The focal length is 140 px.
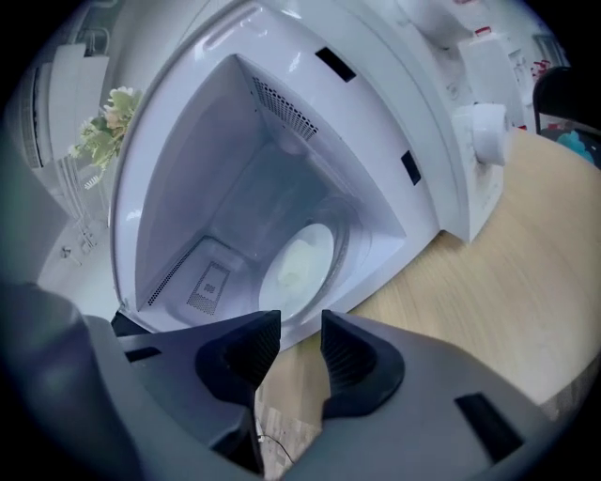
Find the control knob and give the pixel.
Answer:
(483, 132)

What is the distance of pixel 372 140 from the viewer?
2.52 inches

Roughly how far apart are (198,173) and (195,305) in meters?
0.236

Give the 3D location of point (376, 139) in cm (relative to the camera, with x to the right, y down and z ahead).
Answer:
(4.1, -5.7, 6.4)

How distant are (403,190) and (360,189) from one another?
0.036 meters

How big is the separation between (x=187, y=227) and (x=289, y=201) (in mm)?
236

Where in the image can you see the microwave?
(283, 114)

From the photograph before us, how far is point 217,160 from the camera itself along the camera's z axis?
20.9 centimetres

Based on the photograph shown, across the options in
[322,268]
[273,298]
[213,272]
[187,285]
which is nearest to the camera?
[322,268]

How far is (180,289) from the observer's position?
21.0cm

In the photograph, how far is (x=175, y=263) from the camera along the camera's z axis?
227 mm

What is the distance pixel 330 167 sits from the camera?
0.123 meters

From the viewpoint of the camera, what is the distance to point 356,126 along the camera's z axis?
60 millimetres

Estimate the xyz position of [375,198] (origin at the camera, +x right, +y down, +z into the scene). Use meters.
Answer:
(0.056, -0.033, 0.099)

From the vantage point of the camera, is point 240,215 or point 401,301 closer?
point 401,301

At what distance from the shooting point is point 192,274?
0.251 metres

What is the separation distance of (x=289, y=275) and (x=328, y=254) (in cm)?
6.1

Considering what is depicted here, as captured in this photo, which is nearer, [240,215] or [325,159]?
[325,159]

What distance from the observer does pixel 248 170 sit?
0.286 meters
